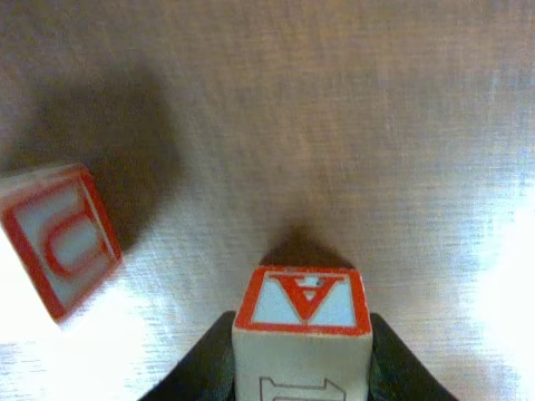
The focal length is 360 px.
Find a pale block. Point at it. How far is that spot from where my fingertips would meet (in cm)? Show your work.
Where the fingertips would meet: pixel (298, 331), depth ≈ 9.5 cm
Pale block: pixel (303, 324), depth ≈ 7.3 cm
Ahead = object depth − fingertip depth = 7.3 − 9.5 = -2.2 cm
Right of the fingertips ≈ 0.1 cm
Down from the fingertips ≈ -0.9 cm
Distance = √(ahead² + right² + down²) = √((-2.2)² + 0.1² + (-0.9)²) = 2.4 cm
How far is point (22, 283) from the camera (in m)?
0.073
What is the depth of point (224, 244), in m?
0.102
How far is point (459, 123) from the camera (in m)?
0.087
